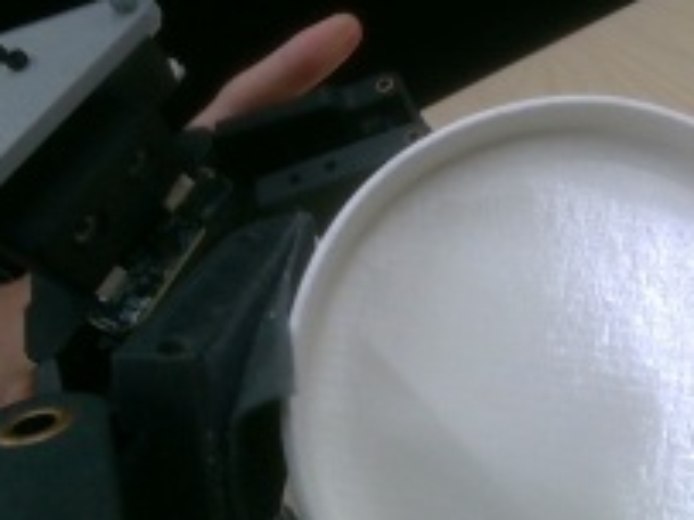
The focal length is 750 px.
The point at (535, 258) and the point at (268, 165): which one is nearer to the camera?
the point at (535, 258)
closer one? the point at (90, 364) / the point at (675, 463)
the point at (675, 463)
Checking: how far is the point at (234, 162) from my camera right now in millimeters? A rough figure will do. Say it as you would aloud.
two hundred nine millimetres
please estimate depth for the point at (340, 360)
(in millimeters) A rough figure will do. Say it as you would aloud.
eighty-four millimetres
